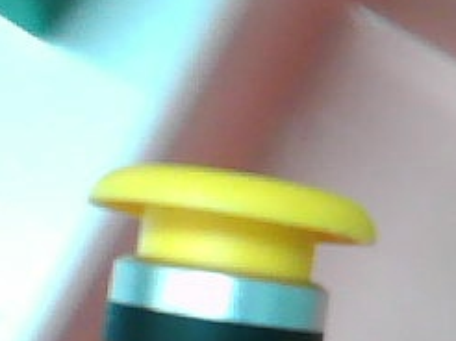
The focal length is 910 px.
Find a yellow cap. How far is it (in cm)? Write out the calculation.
Location: (217, 219)
Endpoints: (92, 200), (365, 243)
Span in pixels = sqrt((365 - 92)**2 + (243 - 200)**2) = 276 px
Real span ~ 3.3 cm
Distance = focal length * real span / span in pixels = 910 * 3.3 / 276 = 10.9 cm
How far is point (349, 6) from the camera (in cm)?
29.5
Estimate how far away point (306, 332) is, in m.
0.10
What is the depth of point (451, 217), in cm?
28.6
